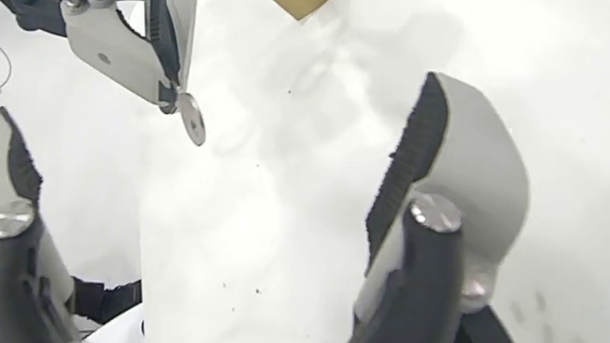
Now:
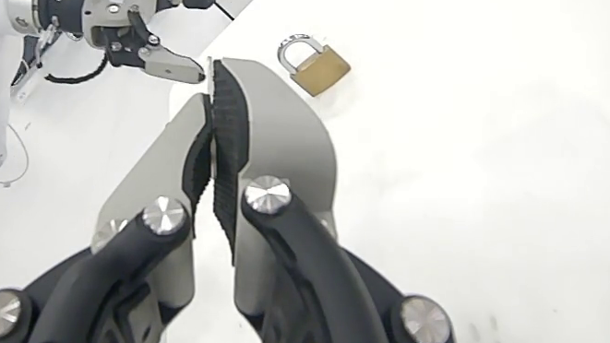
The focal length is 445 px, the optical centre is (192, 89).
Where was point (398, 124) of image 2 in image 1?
[405, 51]
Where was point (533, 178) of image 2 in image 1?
[588, 119]
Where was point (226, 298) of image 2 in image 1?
[205, 254]
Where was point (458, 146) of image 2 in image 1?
[485, 77]
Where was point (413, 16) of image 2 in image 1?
out of view
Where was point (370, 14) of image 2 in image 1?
out of view
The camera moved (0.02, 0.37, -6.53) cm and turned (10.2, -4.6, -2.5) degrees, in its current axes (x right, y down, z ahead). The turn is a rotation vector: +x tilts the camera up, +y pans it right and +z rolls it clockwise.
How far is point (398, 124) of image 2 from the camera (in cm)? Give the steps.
Same point in image 1: (405, 51)
Lens distortion: small
With the camera's turn undone = (405, 51) rotated by (-10.2, 4.6, 2.5) degrees = (451, 141)
Disparity in x = 451 − 398 = 53 px
Pixels from centre = 451 − 192 = 259 px
Depth = (focal length × move right − pixels from centre × move ahead) ÷ disparity = (445 × 0.02 − 259 × (-6.53)) ÷ 53 = (8.9 − (-1691.27)) ÷ 53 = 1700.17 ÷ 53 = 32.1 cm
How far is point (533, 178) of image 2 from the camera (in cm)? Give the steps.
Same point in image 1: (588, 119)
Lens distortion: too large to triangulate
Depth ≈ 22.5 cm
